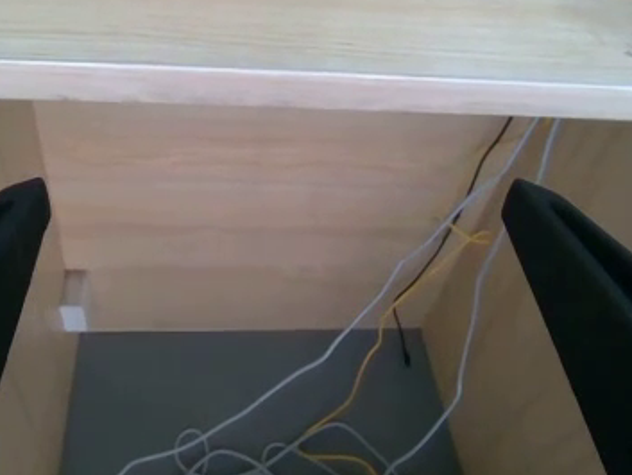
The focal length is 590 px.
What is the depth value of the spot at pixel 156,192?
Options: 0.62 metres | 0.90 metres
0.90 metres
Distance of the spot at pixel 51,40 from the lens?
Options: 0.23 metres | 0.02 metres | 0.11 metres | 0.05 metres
0.23 metres
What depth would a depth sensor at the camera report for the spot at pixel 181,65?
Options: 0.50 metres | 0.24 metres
0.24 metres
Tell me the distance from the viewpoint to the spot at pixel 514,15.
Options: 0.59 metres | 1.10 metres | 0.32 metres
0.32 metres
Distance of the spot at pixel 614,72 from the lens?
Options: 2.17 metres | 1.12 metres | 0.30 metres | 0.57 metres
0.30 metres
